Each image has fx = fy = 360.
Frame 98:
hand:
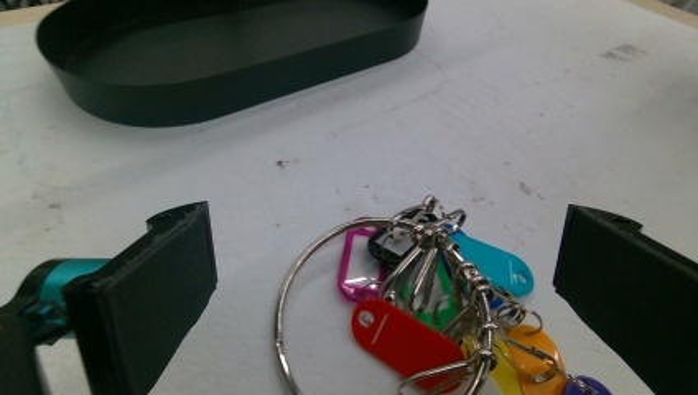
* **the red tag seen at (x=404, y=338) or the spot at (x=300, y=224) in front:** The red tag seen at (x=404, y=338)
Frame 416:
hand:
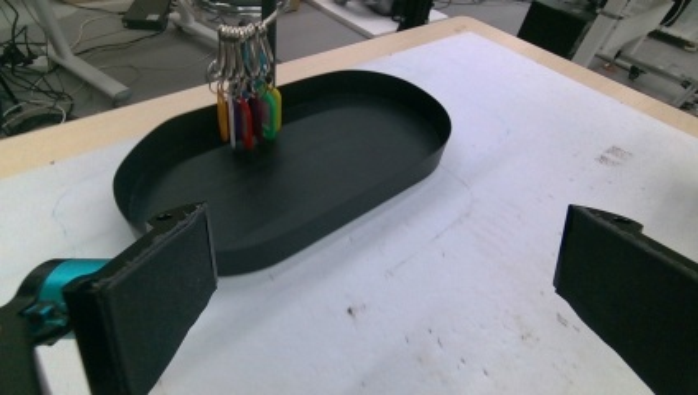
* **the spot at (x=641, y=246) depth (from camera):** 71 millimeters
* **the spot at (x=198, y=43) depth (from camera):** 1756 millimeters
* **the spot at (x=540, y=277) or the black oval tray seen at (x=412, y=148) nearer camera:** The spot at (x=540, y=277)
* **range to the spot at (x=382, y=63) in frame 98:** 287 millimeters
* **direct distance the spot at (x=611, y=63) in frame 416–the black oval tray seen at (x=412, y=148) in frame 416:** 2463 millimeters
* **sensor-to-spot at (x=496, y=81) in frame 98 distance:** 286 millimeters
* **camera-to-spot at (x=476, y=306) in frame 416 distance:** 242 millimeters
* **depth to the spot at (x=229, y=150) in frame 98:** 212 millimeters
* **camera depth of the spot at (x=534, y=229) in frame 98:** 193 millimeters
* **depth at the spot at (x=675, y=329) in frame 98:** 64 millimeters
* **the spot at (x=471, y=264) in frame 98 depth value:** 143 millimeters
